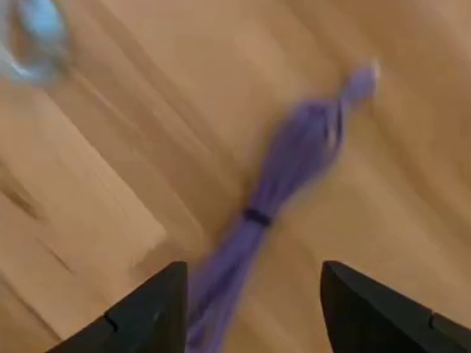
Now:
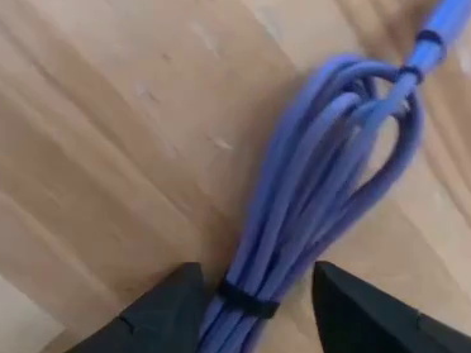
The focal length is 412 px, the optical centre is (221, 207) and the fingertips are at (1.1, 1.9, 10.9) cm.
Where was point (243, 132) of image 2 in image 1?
[258, 132]
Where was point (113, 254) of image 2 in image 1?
[194, 192]
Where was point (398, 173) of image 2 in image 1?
[337, 154]
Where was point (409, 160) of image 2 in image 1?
[342, 147]
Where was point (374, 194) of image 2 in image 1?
[325, 163]
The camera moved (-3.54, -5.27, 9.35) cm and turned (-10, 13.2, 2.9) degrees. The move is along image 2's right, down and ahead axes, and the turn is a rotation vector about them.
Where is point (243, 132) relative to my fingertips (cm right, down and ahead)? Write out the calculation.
Match in image 1: (258, 132)
Lens distortion: small
Corrected for the turn = (258, 132) rotated by (10, -13.2, -2.9) degrees = (156, 54)
Shift in x = 156 - 243 = -87 px
Pixels from centre = 156 - 221 = -65 px
Depth = (focal length * move right - pixels from centre * move ahead) / shift = (412 * (-3.54) - (-65) * 9.35) / (-87) = (-1458.48 - (-607.75)) / (-87) = -850.73 / (-87) = 9.8 cm
Right of the camera = (x - centre x) * depth / focal length = (243 - 221) * 9.8 / 412 = 0.5 cm
Down from the camera = (y - centre y) * depth / focal length = (132 - 207) * 9.8 / 412 = -1.8 cm
Offset = (right, down, depth) - fingertips = (0.5, -1.8, 9.8) - (1.1, 1.9, 10.9) = (-0.6, -3.7, -1.1) cm
Would the fingertips close on that exact spot? no
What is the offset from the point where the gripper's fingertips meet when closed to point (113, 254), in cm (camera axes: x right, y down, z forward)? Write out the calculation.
Match in image 1: (194, 192)
Lens distortion: small
Corrected for the turn = (194, 192) rotated by (10, -13.2, -2.9) degrees = (91, 120)
Shift in y = 120 - 254 = -134 px
Pixels from centre = 120 - 207 = -87 px
Depth = (focal length * move down - pixels from centre * move ahead) / shift = (412 * (-5.27) - (-87) * 9.35) / (-134) = (-2171.24 - (-813.45)) / (-134) = -1357.79 / (-134) = 10.1 cm
Right of the camera = (x - centre x) * depth / focal length = (113 - 221) * 10.1 / 412 = -2.6 cm
Down from the camera = (y - centre y) * depth / focal length = (254 - 207) * 10.1 / 412 = 1.2 cm
Offset = (right, down, depth) - fingertips = (-2.6, 1.2, 10.1) - (1.1, 1.9, 10.9) = (-3.7, -0.7, -0.8) cm
Would the fingertips close on that exact spot? maybe
